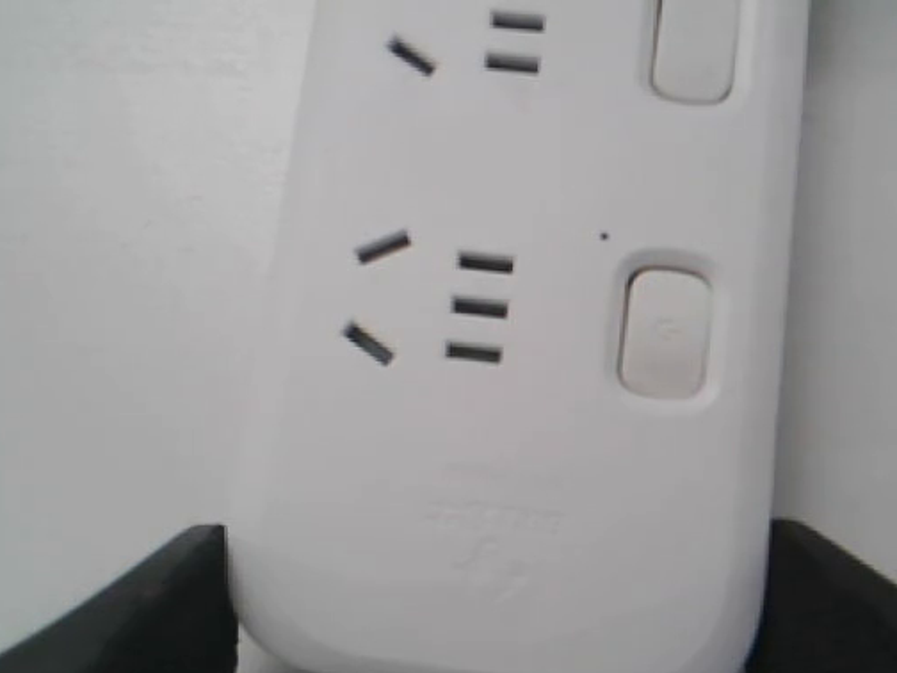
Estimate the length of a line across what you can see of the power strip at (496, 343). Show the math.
Real size ≈ 6.4 cm
Edge pixels: (275, 326), (779, 365)
Size in the image = √((779 - 275)² + (365 - 326)²) = 506 px
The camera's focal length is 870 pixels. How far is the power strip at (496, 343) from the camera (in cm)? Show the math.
Depth = focal length × real size / size in the image = 870 × 6.4 / 506 = 11.0 cm
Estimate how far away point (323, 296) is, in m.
0.109
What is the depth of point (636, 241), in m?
0.111
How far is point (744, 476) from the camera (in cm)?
10.6
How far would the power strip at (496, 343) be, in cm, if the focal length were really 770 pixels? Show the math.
Depth = focal length × real size / size in the image = 770 × 6.4 / 506 = 9.7 cm
